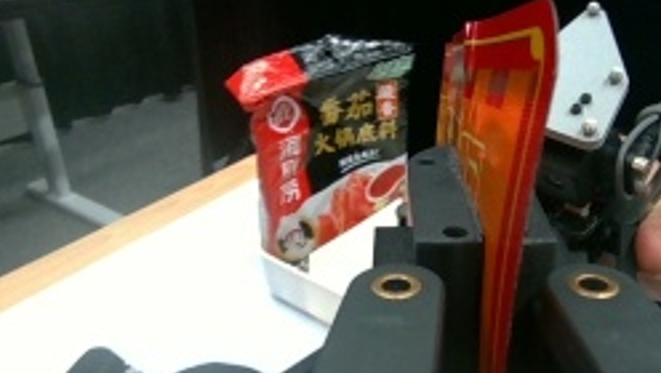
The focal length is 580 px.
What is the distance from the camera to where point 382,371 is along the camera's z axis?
0.060 meters

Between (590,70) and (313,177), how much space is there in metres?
0.274

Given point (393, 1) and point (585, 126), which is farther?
point (393, 1)

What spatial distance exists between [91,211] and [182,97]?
3.727ft

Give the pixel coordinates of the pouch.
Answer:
[502, 182]

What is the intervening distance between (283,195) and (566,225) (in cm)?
26.3

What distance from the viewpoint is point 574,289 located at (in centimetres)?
7.0

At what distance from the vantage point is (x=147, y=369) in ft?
1.450

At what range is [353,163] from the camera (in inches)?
19.30

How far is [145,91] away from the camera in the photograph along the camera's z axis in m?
2.772

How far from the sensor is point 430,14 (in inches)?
43.01

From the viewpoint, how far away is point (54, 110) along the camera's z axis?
2.487 m

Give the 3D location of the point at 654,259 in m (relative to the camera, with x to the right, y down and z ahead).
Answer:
(0.142, 0.032, 0.234)

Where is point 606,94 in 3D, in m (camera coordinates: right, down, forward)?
(0.111, -0.038, 0.222)

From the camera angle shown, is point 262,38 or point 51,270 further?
point 262,38

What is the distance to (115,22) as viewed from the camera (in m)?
2.574

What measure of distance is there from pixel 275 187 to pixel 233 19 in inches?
47.69

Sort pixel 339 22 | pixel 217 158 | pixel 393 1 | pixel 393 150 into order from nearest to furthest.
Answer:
pixel 393 150 < pixel 393 1 < pixel 339 22 < pixel 217 158
